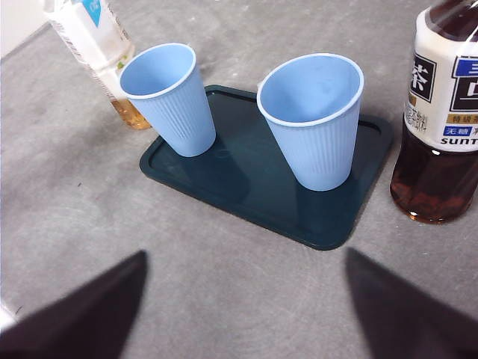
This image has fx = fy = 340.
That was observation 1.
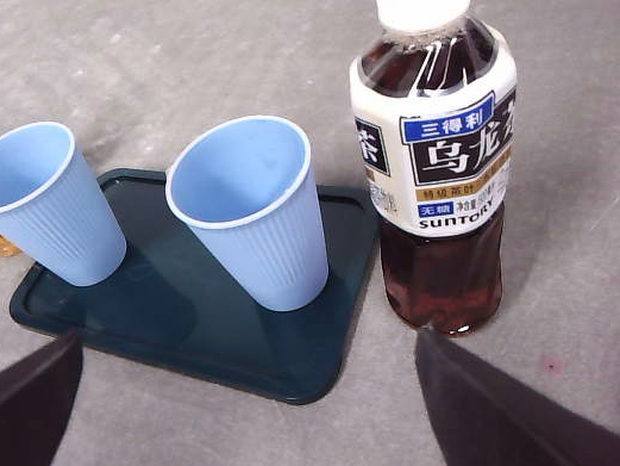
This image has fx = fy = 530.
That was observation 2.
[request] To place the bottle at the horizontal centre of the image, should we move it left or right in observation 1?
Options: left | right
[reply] right
